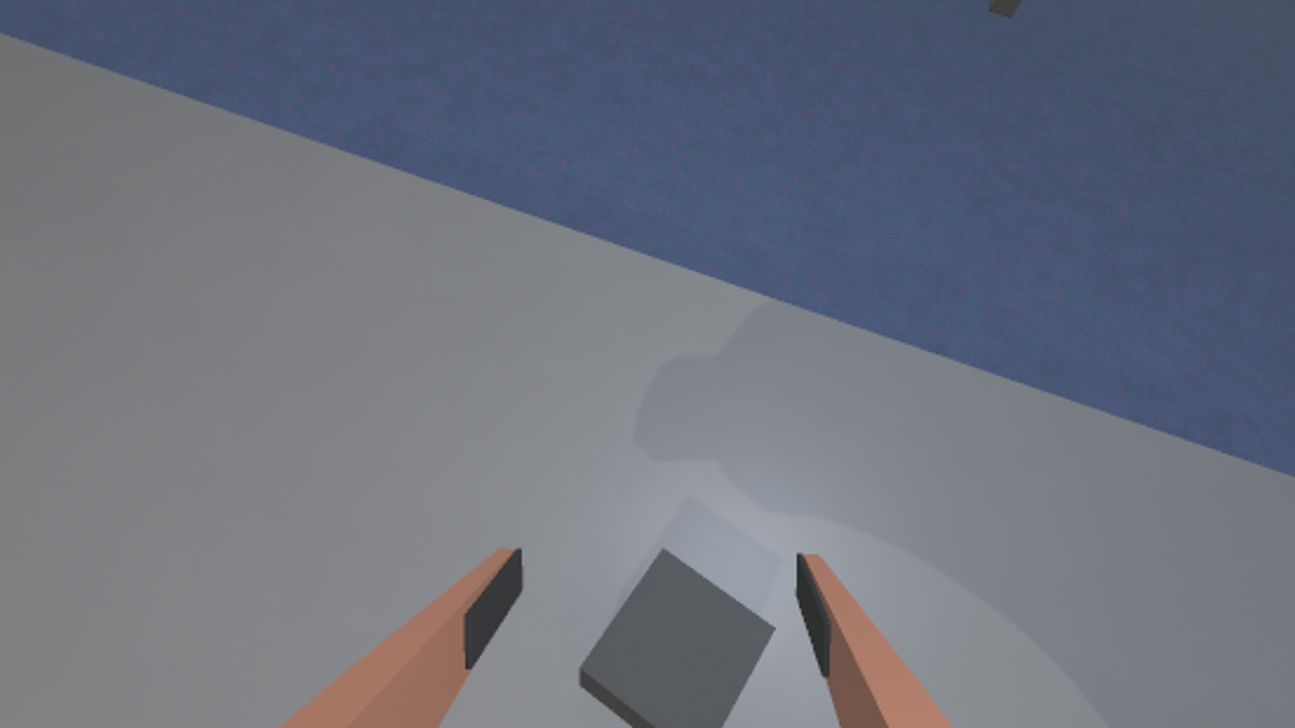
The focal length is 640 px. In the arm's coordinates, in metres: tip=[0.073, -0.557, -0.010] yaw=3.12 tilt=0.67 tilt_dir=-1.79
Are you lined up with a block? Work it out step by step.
Block: at (675, 658)
Going straight down, the gripper lands at: (635, 629)
Error right in the picture: about 0.014 m
Error up in the picture: about -0.009 m
Picture right, in the arm's axes = (cos(yaw), sin(yaw)) = (cos(3.12), sin(3.12)) = (-1.000, 0.022)
Picture up, in the arm's axes = (-sin(yaw), cos(yaw)) = (-0.022, -1.000)
Move = error right * picture right + error up * picture up = 0.014 * (-1.000, 0.022) + (-0.009) * (-0.022, -1.000) = (-0.014, 0.009) m
New position = tip + move = (0.073, -0.557) + (-0.014, 0.009) = (0.059, -0.548) m
Distance to move = sqrt((-0.014)^2 + 0.009^2) = 0.017 m
Lined up (within 0.02 m)? 0.017 < 0.02, so yes
